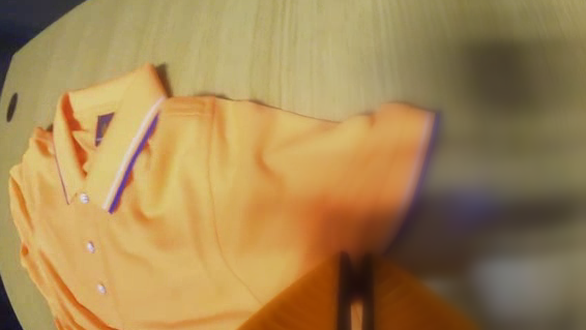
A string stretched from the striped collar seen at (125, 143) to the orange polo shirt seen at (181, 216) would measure 7 cm.
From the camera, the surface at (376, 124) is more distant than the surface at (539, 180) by 4 cm.
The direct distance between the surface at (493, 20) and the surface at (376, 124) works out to 9 cm.
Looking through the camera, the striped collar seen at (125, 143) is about 22 cm away.
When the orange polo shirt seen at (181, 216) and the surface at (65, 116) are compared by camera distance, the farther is the surface at (65, 116).
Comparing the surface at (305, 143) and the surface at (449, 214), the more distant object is the surface at (305, 143).
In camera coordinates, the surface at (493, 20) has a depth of 13 cm.
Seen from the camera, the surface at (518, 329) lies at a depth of 11 cm.
